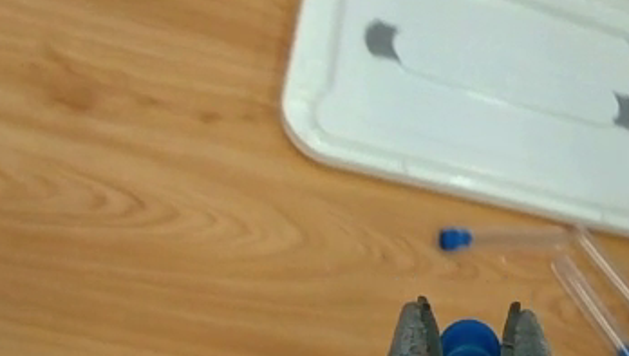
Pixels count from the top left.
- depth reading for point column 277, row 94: 482 mm
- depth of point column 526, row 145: 500 mm
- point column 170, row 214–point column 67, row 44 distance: 115 mm
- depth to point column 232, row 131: 461 mm
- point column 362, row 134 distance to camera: 472 mm
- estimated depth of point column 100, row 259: 407 mm
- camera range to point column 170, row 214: 427 mm
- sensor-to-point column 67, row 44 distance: 467 mm
